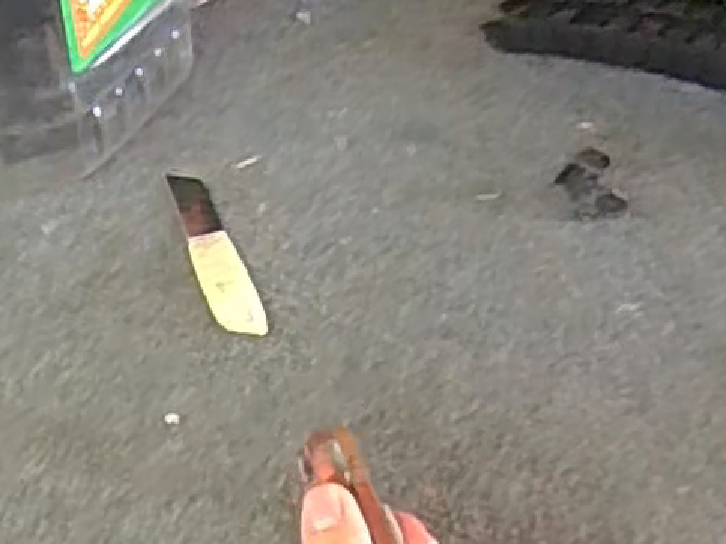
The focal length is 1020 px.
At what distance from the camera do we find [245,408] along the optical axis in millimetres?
398

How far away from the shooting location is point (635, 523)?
380 mm

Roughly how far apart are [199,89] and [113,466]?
219 mm

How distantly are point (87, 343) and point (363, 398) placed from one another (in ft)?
0.38

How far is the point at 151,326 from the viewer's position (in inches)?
16.71

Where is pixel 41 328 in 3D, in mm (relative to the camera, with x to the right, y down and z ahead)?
(-132, 23, 421)

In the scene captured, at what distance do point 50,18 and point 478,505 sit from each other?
0.25 metres

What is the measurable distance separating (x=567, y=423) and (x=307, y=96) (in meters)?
0.22

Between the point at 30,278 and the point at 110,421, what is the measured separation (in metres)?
0.08

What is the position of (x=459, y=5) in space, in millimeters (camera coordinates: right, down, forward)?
(54, -150, 578)

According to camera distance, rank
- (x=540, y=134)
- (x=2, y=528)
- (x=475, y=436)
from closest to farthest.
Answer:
(x=2, y=528) → (x=475, y=436) → (x=540, y=134)

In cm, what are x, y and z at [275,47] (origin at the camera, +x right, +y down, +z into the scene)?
(-4.7, -12.2, 55.5)

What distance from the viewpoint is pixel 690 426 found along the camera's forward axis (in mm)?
409

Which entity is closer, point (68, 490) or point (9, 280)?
point (68, 490)

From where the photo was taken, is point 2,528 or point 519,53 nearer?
point 2,528

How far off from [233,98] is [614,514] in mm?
278

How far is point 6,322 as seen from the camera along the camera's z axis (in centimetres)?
42.2

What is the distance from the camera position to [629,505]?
0.38m

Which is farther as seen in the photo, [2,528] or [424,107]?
[424,107]

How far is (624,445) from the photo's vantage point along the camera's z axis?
40.1 centimetres

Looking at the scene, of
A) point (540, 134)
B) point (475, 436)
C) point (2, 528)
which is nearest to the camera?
point (2, 528)

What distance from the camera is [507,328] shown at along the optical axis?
43.5 cm

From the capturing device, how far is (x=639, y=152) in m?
0.52
